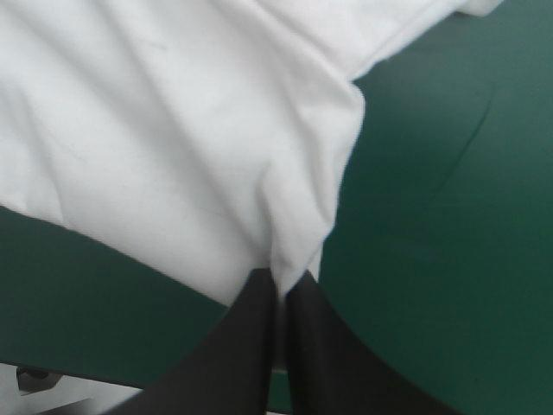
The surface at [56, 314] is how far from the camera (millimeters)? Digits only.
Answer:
188
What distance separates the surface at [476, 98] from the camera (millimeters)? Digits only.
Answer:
139
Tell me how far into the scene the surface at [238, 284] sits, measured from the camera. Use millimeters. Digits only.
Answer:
132
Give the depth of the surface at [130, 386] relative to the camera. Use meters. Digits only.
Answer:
0.200
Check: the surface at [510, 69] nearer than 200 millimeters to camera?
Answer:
Yes
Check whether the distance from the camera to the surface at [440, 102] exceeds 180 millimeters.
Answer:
No
